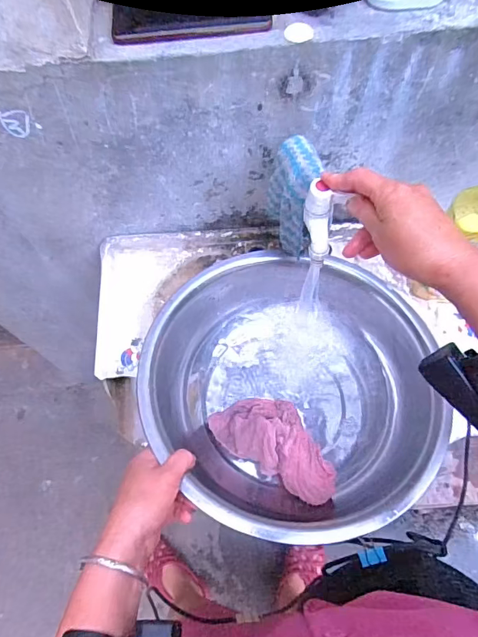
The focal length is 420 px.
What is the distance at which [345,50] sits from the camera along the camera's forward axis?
440 millimetres

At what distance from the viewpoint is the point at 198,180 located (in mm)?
588

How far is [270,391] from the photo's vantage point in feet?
2.009

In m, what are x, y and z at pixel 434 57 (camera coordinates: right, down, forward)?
(0.209, -0.279, 0.455)

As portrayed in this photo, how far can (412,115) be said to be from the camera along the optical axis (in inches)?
20.55

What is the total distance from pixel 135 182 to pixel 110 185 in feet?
0.111

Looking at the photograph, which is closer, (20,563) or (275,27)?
(275,27)

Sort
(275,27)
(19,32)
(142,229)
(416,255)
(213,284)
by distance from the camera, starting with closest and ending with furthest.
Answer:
(416,255), (19,32), (275,27), (213,284), (142,229)

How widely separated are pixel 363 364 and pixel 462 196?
249 mm

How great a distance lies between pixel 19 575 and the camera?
1.189 metres

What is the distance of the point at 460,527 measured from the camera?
4.066 ft

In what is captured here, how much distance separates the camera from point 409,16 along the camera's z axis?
43.6 centimetres

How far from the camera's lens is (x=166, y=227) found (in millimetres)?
674

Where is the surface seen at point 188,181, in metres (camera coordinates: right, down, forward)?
(-0.070, -0.190, 0.588)

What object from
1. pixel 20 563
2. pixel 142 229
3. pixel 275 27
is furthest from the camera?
pixel 20 563

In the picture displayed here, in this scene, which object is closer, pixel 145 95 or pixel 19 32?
pixel 19 32

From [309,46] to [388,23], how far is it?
8.3 centimetres

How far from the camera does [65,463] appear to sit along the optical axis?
1.297 m

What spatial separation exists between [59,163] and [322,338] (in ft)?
1.396

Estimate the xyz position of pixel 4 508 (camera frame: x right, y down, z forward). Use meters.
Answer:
(-0.697, 0.566, 1.263)

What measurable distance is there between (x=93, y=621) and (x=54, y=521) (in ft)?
3.514

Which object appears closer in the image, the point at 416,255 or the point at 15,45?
the point at 416,255

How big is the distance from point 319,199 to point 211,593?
1.165m
